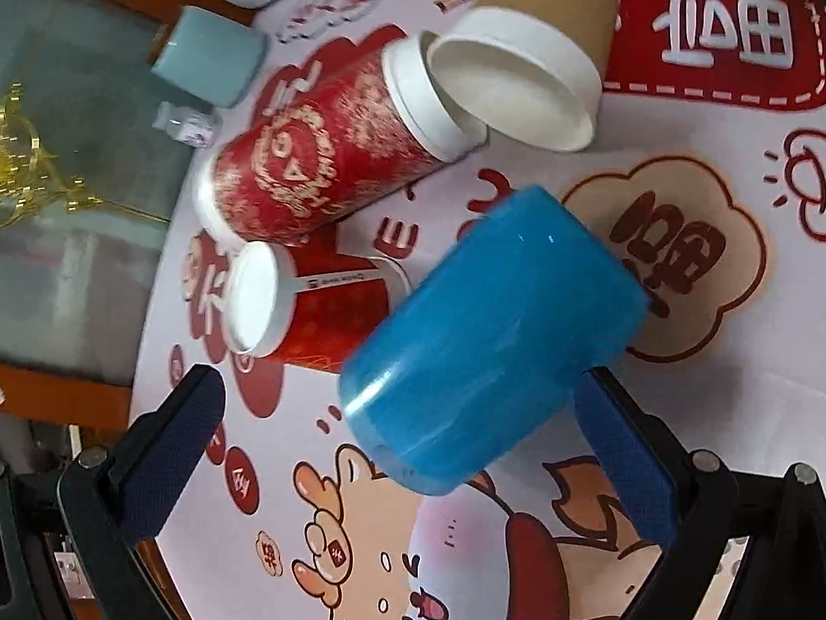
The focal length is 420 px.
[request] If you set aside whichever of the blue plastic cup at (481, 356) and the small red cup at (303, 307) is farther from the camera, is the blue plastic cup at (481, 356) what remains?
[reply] Yes.
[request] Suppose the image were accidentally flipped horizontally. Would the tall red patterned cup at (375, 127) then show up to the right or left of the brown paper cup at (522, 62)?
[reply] Right.
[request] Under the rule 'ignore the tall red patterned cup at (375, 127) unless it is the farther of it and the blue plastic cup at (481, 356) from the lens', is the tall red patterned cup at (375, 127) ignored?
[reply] No.
